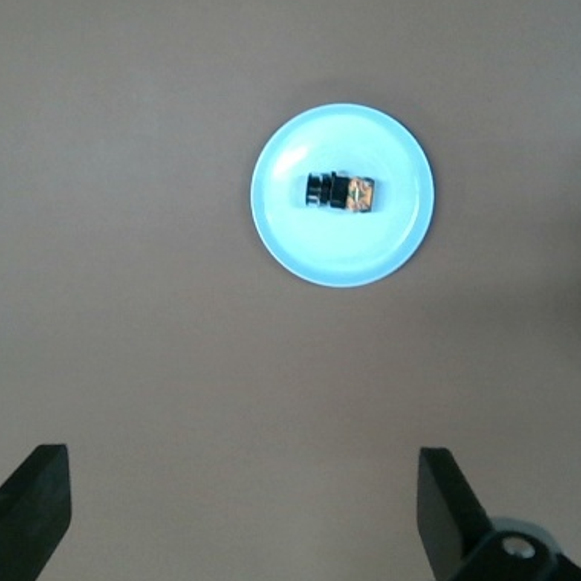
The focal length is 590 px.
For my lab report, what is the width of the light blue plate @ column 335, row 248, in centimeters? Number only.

18.4

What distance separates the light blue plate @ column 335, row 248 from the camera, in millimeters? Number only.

619

